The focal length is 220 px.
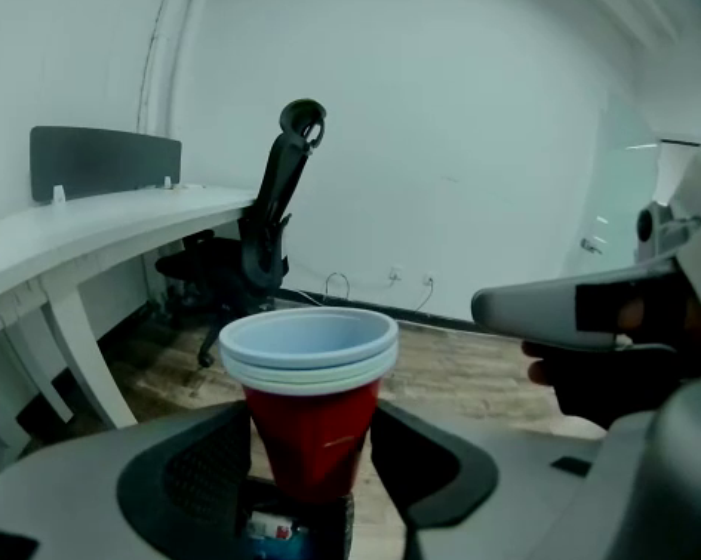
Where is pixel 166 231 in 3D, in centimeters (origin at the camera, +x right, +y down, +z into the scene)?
(-36.6, -10.5, 35.8)

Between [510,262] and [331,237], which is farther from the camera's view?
[510,262]

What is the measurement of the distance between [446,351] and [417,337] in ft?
0.748

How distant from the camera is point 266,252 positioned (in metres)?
0.935

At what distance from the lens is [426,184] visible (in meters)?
1.364

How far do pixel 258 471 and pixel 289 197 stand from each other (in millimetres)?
1194

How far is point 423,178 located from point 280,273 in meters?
1.048

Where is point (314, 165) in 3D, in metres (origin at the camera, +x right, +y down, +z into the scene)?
(-0.197, -0.697, 1.266)

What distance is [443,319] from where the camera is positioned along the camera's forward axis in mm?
1748

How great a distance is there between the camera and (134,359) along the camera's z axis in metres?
0.728

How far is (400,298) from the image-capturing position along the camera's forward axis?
5.458ft

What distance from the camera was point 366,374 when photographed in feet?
0.221

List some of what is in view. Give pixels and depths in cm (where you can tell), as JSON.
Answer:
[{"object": "cups", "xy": [309, 412], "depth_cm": 6.2}, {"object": "dark box", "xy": [291, 534]}]

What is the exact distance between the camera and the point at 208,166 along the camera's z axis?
1.118 meters

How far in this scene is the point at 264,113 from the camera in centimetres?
106.9

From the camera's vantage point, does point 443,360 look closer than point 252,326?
No

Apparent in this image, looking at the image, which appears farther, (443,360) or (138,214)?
(443,360)

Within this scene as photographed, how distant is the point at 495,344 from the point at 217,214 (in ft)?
6.924
